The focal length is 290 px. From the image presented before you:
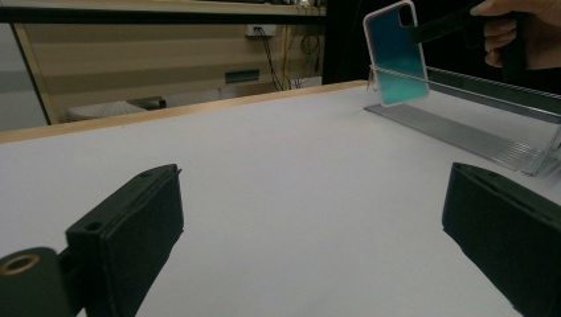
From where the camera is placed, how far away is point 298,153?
1.107 feet

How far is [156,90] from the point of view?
4.520 feet

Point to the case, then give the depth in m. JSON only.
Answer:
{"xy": [397, 53], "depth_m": 0.433}

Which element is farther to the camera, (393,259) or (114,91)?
(114,91)

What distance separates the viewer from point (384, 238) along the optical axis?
8.79 inches

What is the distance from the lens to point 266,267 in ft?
0.635

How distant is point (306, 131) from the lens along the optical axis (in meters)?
0.397

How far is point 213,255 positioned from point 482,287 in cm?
18.1

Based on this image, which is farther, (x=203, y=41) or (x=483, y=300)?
(x=203, y=41)

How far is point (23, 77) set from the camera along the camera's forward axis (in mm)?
1057

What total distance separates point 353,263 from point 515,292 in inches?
5.29

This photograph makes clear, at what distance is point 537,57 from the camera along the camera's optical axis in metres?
0.353

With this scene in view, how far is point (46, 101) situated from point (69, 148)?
43.68 inches

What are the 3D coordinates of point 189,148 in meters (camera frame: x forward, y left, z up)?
(0.335, 0.106, 0.012)

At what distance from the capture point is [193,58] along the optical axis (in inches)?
55.40

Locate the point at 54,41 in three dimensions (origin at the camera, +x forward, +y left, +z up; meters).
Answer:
(1.083, 0.860, 0.447)

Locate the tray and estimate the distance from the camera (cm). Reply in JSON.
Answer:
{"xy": [476, 132], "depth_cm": 42.3}

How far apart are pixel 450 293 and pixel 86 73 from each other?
4.692 feet

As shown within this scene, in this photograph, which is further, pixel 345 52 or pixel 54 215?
pixel 345 52
